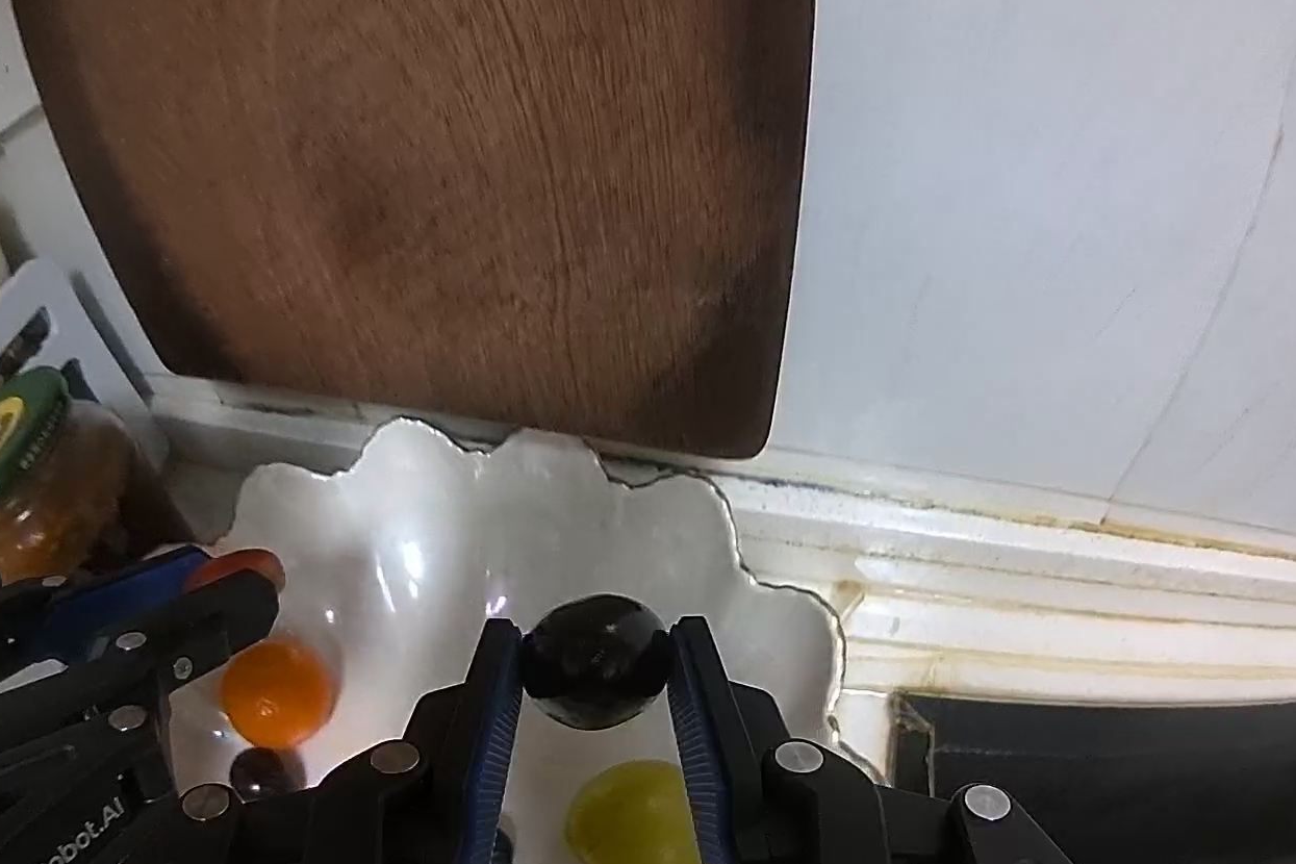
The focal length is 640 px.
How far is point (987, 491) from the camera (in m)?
0.220
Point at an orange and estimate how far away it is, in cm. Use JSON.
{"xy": [276, 690], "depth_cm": 21.0}
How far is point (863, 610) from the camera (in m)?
0.253
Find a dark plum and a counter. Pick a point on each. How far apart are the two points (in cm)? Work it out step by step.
Dark plum: pixel (596, 661), depth ≈ 10.8 cm
Counter: pixel (1107, 612), depth ≈ 22.5 cm
Offset across the image ≈ 24.4 cm
Depth offset = 22.5 - 10.8 = 11.7 cm
Straight-line distance = √(offset across the image² + depth offset²) = √(24.4² + 11.7²) = 27.1 cm
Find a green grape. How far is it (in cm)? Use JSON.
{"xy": [635, 831], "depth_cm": 16.3}
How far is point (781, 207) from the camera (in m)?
0.129
